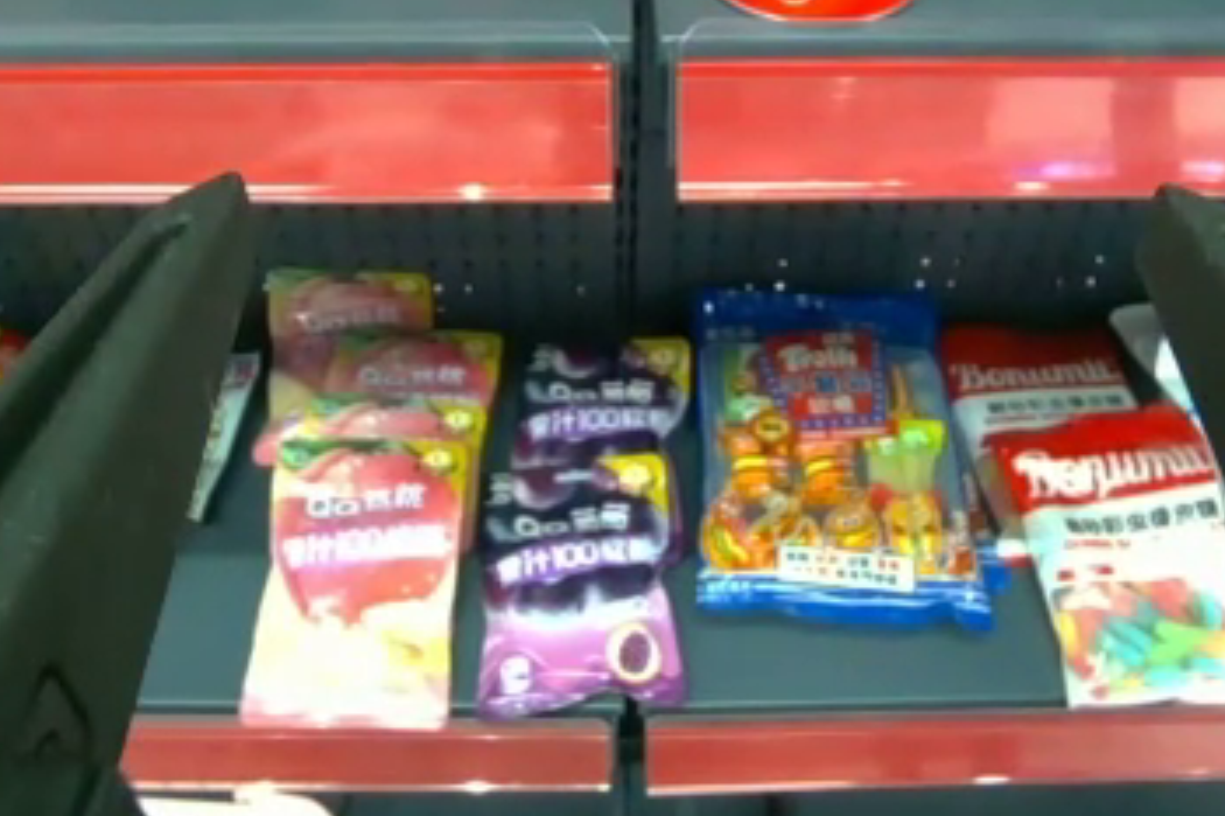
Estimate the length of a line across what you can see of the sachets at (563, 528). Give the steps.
Physical size: about 11.4 cm
Opposite edges: (484, 526), (676, 531)
Apparent size = sqrt((676 - 484)^2 + (531 - 526)^2) = 192 px
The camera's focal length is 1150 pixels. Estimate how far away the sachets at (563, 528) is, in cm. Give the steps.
Distance from the camera = focal length * physical size / apparent size = 1150 * 11.4 / 192 = 68.3 cm
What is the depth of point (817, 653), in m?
0.63
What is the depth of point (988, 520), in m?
0.68
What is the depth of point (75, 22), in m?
0.33
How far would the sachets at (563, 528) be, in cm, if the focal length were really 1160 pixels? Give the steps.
Distance from the camera = focal length * physical size / apparent size = 1160 * 11.4 / 192 = 68.9 cm
